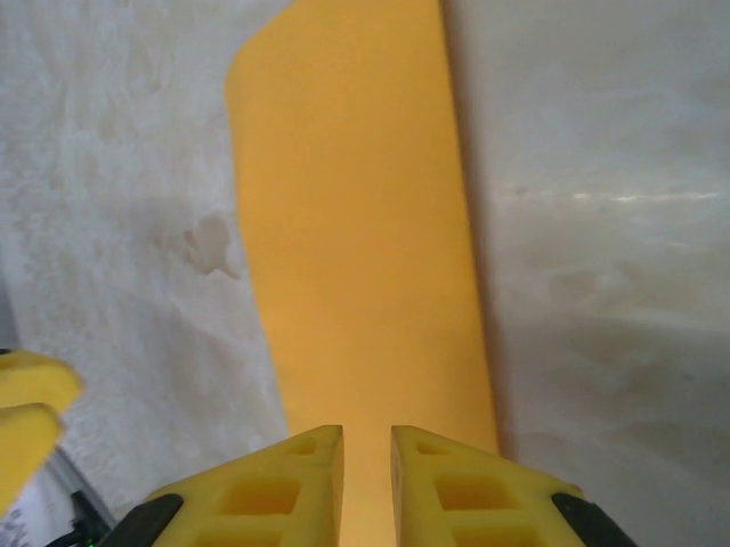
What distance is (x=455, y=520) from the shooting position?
0.191 feet

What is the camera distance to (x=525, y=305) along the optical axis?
0.10 m

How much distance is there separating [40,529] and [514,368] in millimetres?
834

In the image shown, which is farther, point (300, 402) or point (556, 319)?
point (300, 402)

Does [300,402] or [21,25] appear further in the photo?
[21,25]

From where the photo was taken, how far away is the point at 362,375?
0.480 feet

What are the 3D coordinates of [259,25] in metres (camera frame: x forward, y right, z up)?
(0.147, -0.035, 0.083)

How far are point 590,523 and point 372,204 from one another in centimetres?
9.3

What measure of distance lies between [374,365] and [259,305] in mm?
60

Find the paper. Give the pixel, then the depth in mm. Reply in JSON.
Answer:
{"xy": [355, 228], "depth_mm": 135}

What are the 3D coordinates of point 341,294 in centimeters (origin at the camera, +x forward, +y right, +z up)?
(14.5, -0.8, -0.5)

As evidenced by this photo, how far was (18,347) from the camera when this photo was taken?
0.59 m

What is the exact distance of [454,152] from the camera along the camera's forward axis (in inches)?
4.27

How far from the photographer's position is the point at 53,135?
1.037ft

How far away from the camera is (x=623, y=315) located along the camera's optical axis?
91 millimetres

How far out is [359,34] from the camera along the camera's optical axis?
12.0 cm

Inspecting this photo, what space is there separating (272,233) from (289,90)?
0.05m

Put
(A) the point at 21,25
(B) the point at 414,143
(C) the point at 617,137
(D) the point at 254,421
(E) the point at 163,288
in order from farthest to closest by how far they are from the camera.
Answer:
(A) the point at 21,25
(E) the point at 163,288
(D) the point at 254,421
(B) the point at 414,143
(C) the point at 617,137
